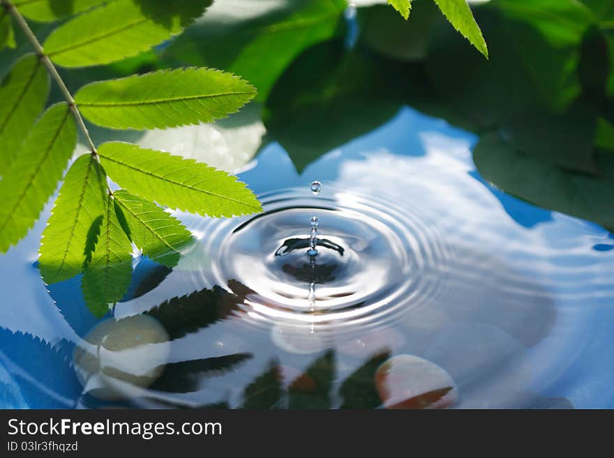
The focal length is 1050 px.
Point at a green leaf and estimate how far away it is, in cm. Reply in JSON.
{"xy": [164, 99], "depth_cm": 27.1}
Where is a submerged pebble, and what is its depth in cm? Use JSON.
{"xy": [121, 355], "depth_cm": 29.3}
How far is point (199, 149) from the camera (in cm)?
38.8
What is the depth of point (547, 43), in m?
0.411
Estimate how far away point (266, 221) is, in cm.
35.6
